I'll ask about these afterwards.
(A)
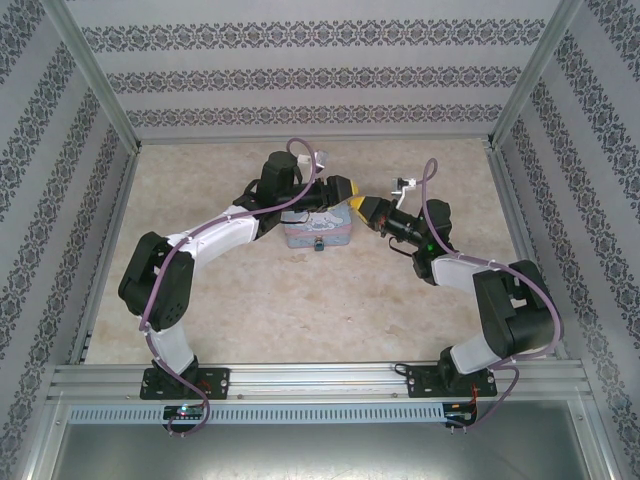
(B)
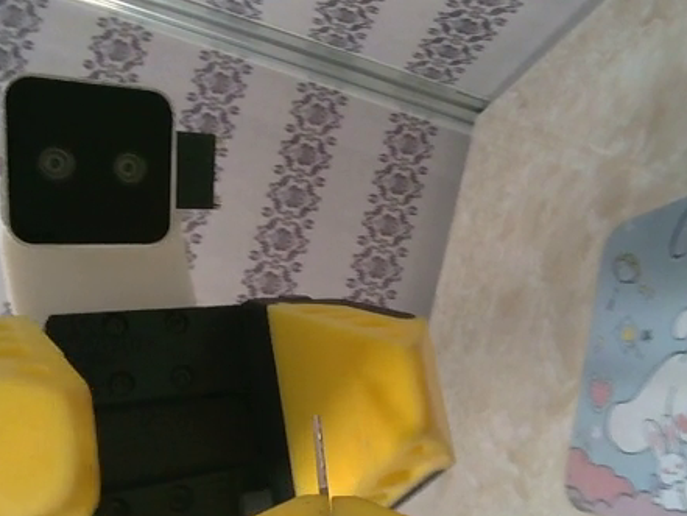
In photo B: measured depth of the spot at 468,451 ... 21.5 inches
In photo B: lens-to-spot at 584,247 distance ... 18.0 inches
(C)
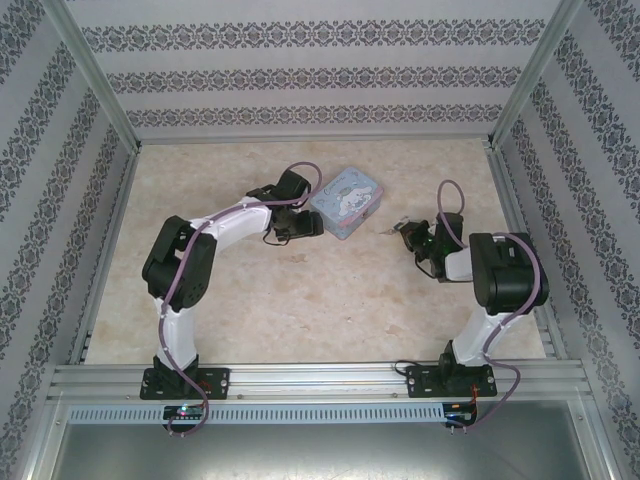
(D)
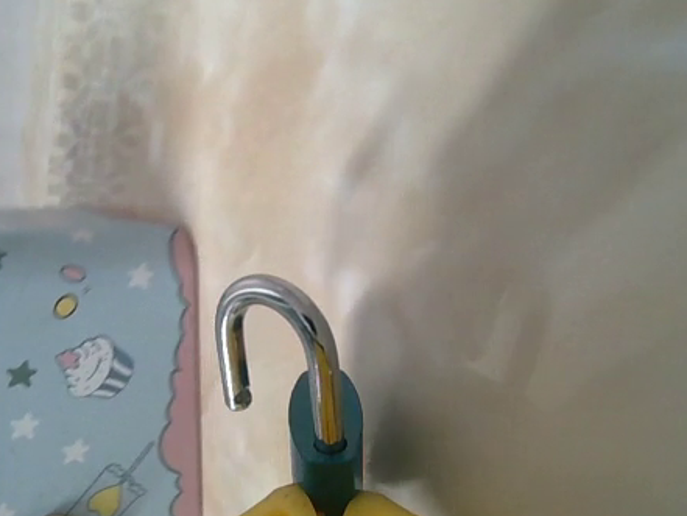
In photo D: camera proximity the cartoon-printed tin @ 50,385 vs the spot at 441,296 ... The spot at 441,296
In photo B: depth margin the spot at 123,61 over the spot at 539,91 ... 6.7 inches
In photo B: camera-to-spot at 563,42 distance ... 23.9 inches
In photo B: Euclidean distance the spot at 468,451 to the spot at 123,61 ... 25.2 inches
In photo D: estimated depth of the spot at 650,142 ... 2.6 inches
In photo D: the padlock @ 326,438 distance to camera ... 3.5 inches
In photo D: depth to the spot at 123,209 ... 9.1 inches
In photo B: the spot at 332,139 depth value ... 33.2 inches
